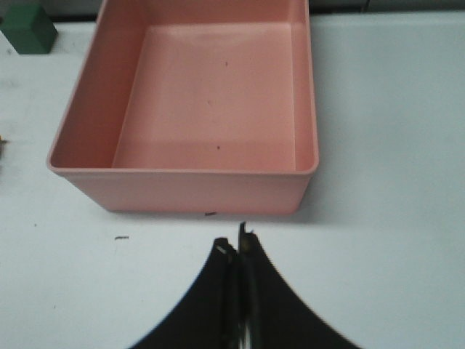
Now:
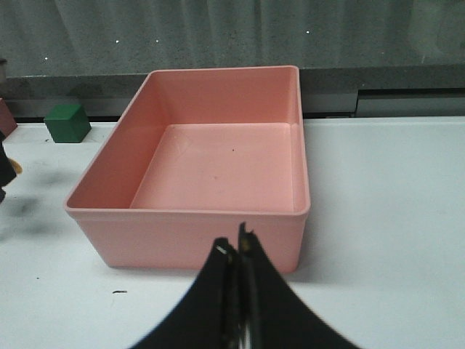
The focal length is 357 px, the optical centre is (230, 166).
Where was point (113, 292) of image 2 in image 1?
[115, 238]
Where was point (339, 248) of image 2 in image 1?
[342, 184]
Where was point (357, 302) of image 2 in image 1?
[357, 243]
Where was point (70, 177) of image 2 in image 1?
[47, 104]
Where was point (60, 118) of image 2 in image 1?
[19, 25]
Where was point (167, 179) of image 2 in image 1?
[155, 104]
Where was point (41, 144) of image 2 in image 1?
[3, 58]
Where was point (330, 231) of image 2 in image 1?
[334, 165]
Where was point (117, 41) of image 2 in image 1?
out of view
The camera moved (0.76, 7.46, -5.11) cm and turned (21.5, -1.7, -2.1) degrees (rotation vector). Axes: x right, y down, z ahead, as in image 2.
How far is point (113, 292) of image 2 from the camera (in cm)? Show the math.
Same point in image 1: (115, 238)
Lens distortion: small
Without the rotation = (115, 238) rotated by (-21.5, 1.7, 2.1) degrees = (103, 390)
Parallax in y = 390 - 292 = 98 px
Pixels from centre = 390 - 166 = 224 px
Depth = (focal length × move down - pixels from centre × move ahead) / parallax = (357 × 7.46 - 224 × (-5.11)) / 98 = (2663.22 - (-1144.64)) / 98 = 3807.86 / 98 = 38.9 cm
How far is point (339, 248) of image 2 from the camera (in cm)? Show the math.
Same point in image 1: (342, 184)
Lens distortion: small
Without the rotation = (342, 184) rotated by (-21.5, 1.7, 2.1) degrees = (362, 334)
Parallax in y = 334 - 248 = 86 px
Pixels from centre = 334 - 166 = 168 px
Depth = (focal length × move down - pixels from centre × move ahead) / parallax = (357 × 7.46 - 168 × (-5.11)) / 86 = (2663.22 - (-858.48)) / 86 = 3521.7 / 86 = 40.9 cm
